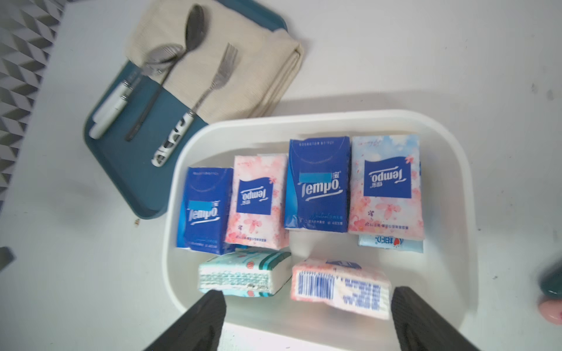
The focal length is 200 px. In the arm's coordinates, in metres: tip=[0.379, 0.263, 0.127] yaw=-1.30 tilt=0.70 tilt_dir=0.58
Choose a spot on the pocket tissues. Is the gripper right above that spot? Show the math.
Pocket tissues: at (316, 185)
Spot straight below the gripper: (315, 270)
Gap right in the image ≈ 0.001 m
Gap up in the image ≈ 0.060 m
Image right, in the arm's axes = (cos(yaw), sin(yaw)) = (cos(-1.30), sin(-1.30)) = (0.267, -0.964)
Image up, in the arm's axes = (-sin(yaw), cos(yaw)) = (0.964, 0.267)
Move = gap right × image right + gap up × image up = 0.001 × (0.267, -0.964) + 0.060 × (0.964, 0.267) = (0.058, 0.015) m
Goal = tip + move = (0.379, 0.263) + (0.058, 0.015) = (0.437, 0.278) m
Distance to move = √(0.058² + 0.015²) = 0.060 m
Lined up (within 0.02 m)? 0.060 ≥ 0.02, so no
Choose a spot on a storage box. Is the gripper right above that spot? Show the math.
Storage box: at (303, 119)
Spot straight below the gripper: (315, 270)
Gap right in the image ≈ -0.007 m
Gap up in the image ≈ 0.110 m
Image right, in the arm's axes = (cos(yaw), sin(yaw)) = (cos(-1.30), sin(-1.30)) = (0.267, -0.964)
Image up, in the arm's axes = (-sin(yaw), cos(yaw)) = (0.964, 0.267)
Move = gap right × image right + gap up × image up = -0.007 × (0.267, -0.964) + 0.110 × (0.964, 0.267) = (0.104, 0.036) m
Goal = tip + move = (0.379, 0.263) + (0.104, 0.036) = (0.483, 0.299) m
Distance to move = √(0.104² + 0.036²) = 0.110 m
Lined up (within 0.02 m)? 0.110 ≥ 0.02, so no
